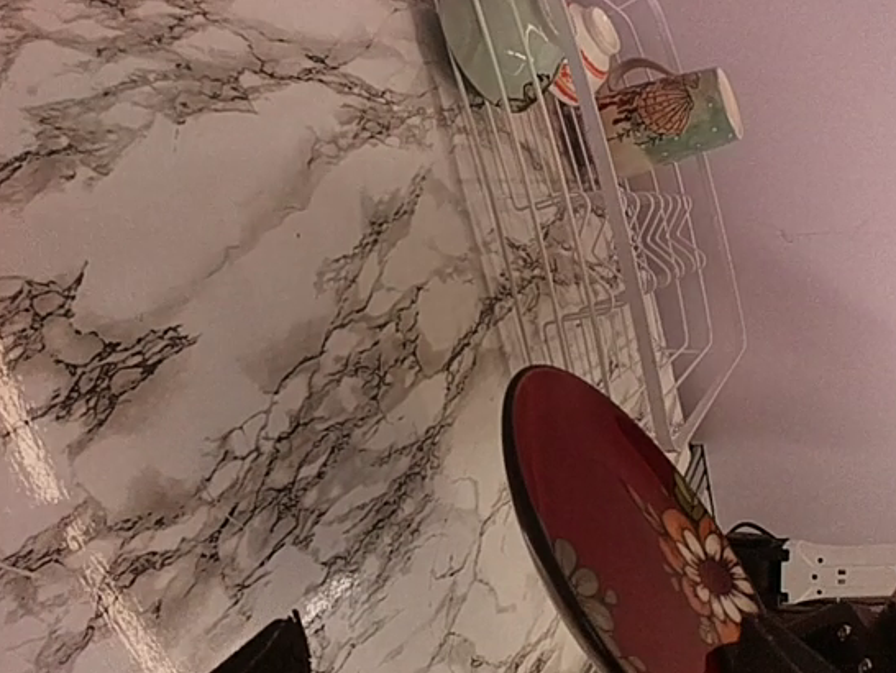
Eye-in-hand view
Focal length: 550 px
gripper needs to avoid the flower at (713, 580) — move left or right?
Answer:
left
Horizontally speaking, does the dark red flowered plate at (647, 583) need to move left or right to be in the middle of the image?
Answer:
left
